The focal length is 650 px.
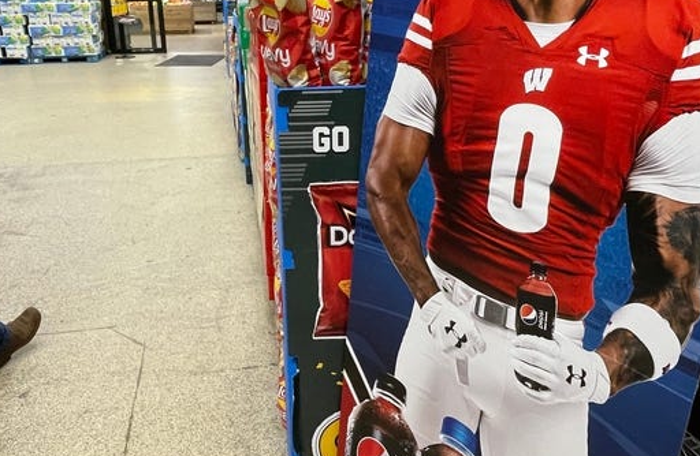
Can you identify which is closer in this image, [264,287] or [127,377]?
[127,377]

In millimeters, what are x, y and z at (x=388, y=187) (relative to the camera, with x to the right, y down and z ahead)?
(71, -74, 1258)

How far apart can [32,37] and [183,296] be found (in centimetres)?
1137

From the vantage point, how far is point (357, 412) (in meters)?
1.48

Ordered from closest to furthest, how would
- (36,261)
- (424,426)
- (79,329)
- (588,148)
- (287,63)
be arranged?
(588,148), (424,426), (287,63), (79,329), (36,261)

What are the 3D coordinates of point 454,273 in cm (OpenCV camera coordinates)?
(19, 9, 118)

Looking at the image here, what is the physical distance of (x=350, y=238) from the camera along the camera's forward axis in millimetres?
1621

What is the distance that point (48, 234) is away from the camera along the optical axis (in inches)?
157

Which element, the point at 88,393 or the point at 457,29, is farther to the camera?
the point at 88,393

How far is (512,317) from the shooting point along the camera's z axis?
3.61 ft

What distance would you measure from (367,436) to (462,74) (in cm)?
84

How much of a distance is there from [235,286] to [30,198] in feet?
7.27

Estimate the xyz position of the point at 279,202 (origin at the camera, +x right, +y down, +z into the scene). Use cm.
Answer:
(-17, -6, 156)

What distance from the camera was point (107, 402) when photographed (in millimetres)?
2379

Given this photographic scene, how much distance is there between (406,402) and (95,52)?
1321 centimetres

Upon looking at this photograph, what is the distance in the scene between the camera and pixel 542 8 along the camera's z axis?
100 centimetres

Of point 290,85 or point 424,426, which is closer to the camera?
point 424,426

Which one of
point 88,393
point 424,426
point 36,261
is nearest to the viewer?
point 424,426

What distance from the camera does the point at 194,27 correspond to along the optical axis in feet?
62.6

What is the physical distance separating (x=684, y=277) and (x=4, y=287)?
3261 millimetres

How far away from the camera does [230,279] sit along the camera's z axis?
3.40 meters

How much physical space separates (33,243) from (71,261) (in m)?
0.42

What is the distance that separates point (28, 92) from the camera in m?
9.17
